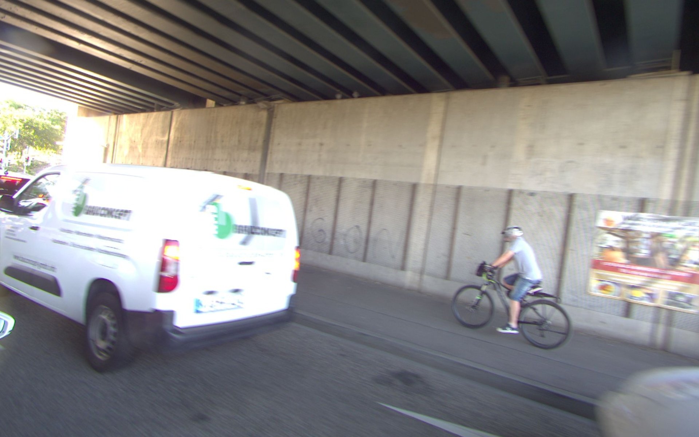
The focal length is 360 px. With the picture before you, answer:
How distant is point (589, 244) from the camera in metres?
6.58

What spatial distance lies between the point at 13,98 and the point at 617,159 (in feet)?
305

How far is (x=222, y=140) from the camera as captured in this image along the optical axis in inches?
481

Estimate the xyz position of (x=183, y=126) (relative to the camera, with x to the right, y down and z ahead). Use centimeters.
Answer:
(-632, -366, 1352)

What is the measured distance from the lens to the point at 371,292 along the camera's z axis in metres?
7.64

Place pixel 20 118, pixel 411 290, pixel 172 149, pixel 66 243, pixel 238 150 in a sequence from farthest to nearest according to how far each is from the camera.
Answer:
pixel 20 118, pixel 172 149, pixel 238 150, pixel 411 290, pixel 66 243

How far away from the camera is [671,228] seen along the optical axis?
19.6 ft

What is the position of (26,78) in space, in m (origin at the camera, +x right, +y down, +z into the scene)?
(-12.79, -5.66, 14.17)

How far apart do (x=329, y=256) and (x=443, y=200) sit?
3346 mm

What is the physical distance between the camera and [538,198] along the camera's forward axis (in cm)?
706

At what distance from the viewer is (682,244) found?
589 cm

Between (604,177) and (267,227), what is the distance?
20.3 ft

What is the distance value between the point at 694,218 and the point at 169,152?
1528 cm

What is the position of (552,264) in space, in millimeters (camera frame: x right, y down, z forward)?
(3855, 672, 6867)

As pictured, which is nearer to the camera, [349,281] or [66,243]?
[66,243]

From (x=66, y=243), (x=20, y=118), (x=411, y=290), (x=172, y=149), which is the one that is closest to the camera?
(x=66, y=243)

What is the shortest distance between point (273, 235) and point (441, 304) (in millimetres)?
4683

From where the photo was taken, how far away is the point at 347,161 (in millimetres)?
9476

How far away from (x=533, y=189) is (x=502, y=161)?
83cm

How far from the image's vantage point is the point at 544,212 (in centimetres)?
699

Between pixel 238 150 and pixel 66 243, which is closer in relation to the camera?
pixel 66 243

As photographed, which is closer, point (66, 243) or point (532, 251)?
point (66, 243)

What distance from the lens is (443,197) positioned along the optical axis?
805cm
